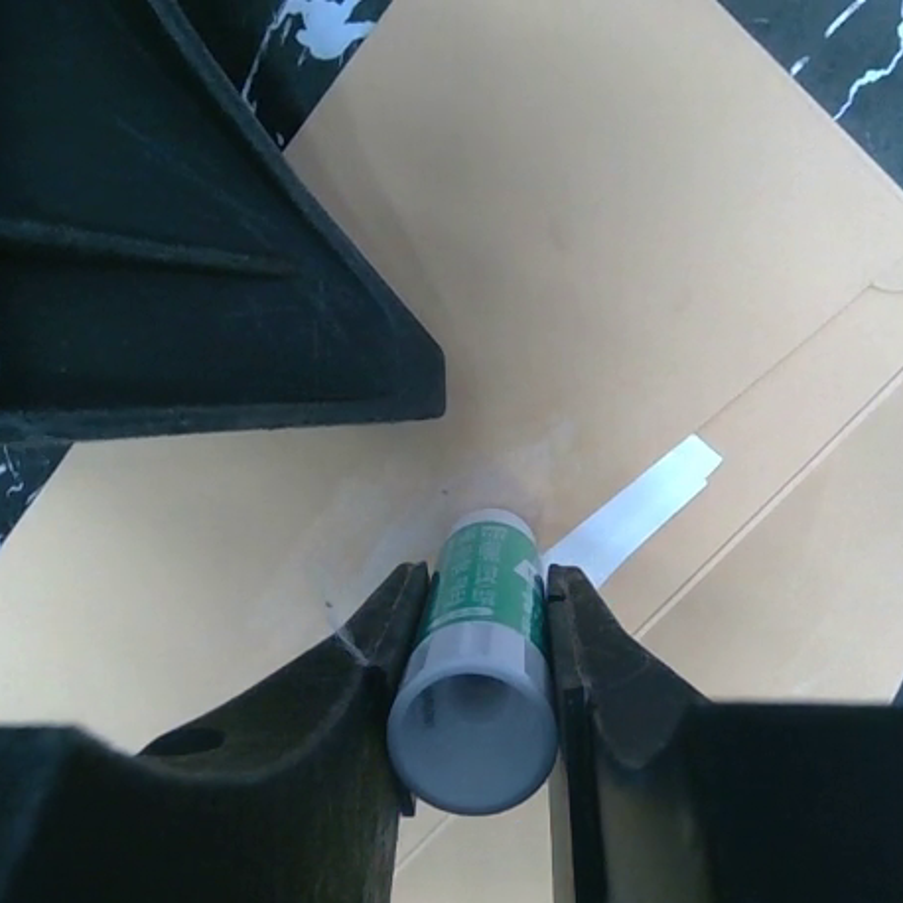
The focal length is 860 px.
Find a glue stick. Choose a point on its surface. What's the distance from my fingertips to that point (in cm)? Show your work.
Where the fingertips would meet: pixel (486, 583), depth ~ 14.9 cm
Glue stick: pixel (470, 730), depth ~ 10.0 cm
Ahead = object depth - fingertip depth = 10.0 - 14.9 = -4.9 cm
Right of the fingertips ~ 0.1 cm
Down from the fingertips ~ 1.2 cm
Total distance = sqrt(ahead**2 + right**2 + down**2) = sqrt((-4.9)**2 + 0.1**2 + 1.2**2) = 5.0 cm
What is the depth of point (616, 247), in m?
0.15
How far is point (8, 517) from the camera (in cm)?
17.3
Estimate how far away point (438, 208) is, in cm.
15.0
